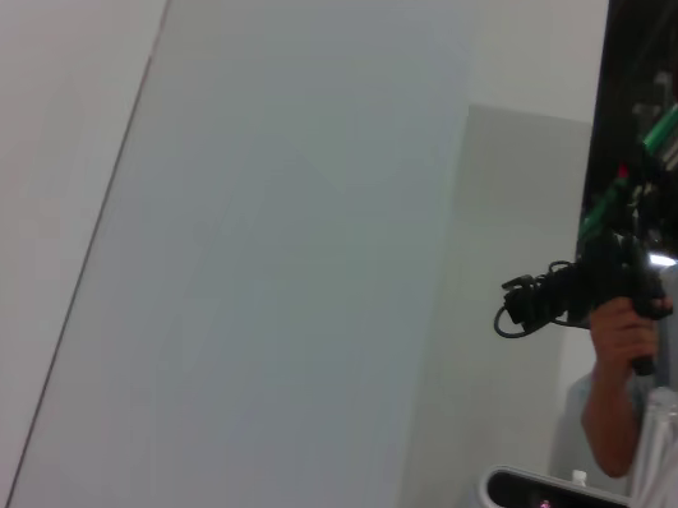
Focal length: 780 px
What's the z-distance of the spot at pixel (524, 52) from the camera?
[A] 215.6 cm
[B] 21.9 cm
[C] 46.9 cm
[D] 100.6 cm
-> [A] 215.6 cm
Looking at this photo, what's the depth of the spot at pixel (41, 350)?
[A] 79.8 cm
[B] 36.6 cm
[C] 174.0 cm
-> [A] 79.8 cm
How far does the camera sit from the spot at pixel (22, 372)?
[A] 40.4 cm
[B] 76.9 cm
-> [B] 76.9 cm
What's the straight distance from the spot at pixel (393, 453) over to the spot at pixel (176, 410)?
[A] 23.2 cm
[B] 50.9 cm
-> [A] 23.2 cm
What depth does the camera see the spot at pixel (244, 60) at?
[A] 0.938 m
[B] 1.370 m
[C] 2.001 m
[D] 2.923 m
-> [A] 0.938 m
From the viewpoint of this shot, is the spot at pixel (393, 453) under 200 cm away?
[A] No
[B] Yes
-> [B] Yes
